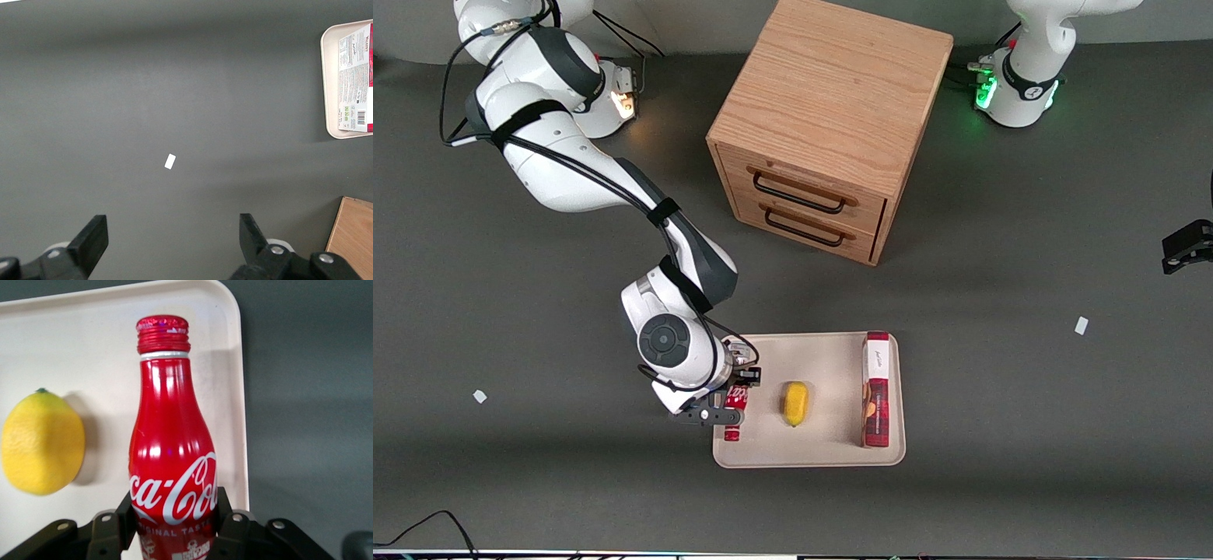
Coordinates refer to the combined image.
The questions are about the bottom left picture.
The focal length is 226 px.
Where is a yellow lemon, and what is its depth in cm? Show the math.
Pixel: (41, 442)
Edge pixels: (18, 488), (66, 402)
Apparent span = √((66 − 18)² + (488 − 402)²) = 98 px
Physical span ≈ 7.4 cm
Depth = focal length × physical span / apparent span = 226 × 7.4 / 98 = 17.1 cm
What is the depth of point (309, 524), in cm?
20.2
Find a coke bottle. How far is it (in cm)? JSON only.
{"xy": [171, 462], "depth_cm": 10.1}
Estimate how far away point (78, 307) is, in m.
0.197
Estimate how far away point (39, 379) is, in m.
0.210
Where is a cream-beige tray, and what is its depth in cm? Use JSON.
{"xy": [87, 350], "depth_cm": 20.2}
